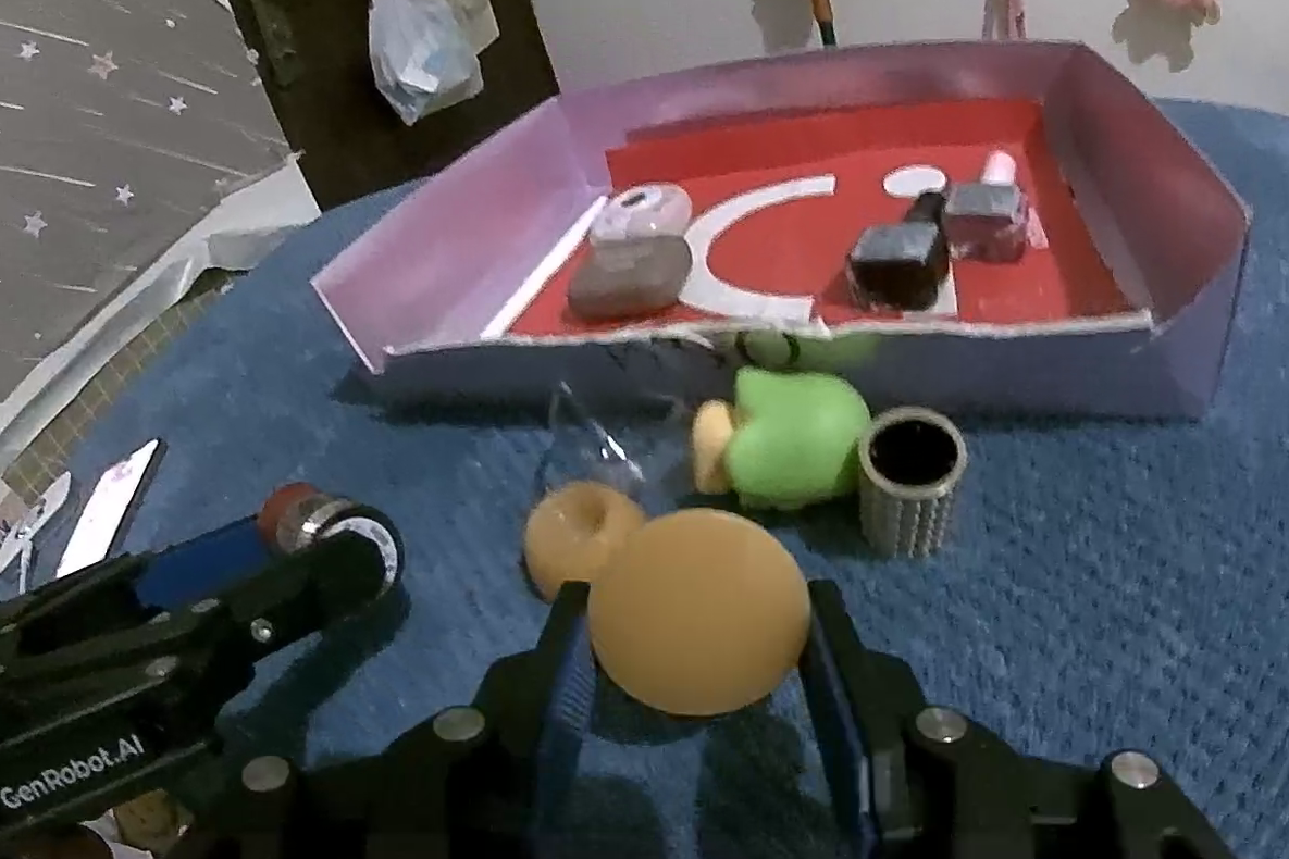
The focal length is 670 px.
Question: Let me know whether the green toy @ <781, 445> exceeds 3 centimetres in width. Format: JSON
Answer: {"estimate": true}

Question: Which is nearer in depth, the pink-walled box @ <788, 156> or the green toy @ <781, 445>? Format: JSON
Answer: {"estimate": "green toy"}

